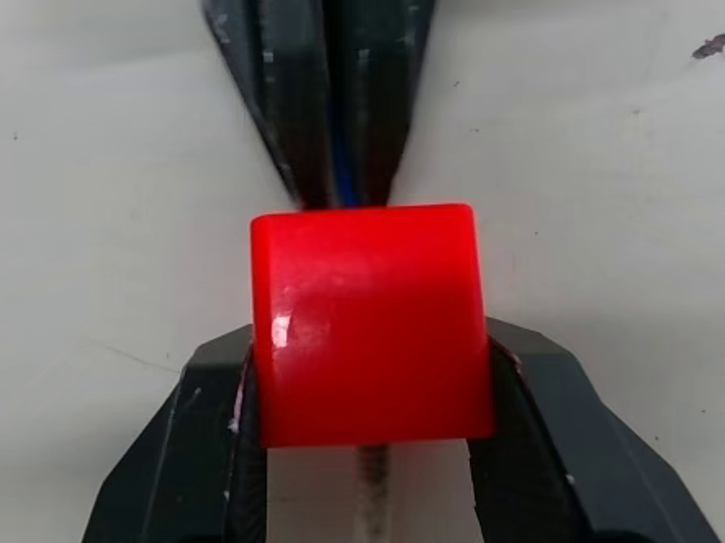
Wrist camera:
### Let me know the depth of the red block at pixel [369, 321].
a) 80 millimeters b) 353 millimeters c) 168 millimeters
a)

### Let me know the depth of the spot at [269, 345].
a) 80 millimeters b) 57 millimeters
a)

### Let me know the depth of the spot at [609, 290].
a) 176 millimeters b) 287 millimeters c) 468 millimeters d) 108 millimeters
d)

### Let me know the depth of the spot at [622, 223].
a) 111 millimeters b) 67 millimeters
a)

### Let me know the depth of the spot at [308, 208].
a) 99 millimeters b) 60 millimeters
a)

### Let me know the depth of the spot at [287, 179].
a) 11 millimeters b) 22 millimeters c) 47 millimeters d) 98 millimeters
d)

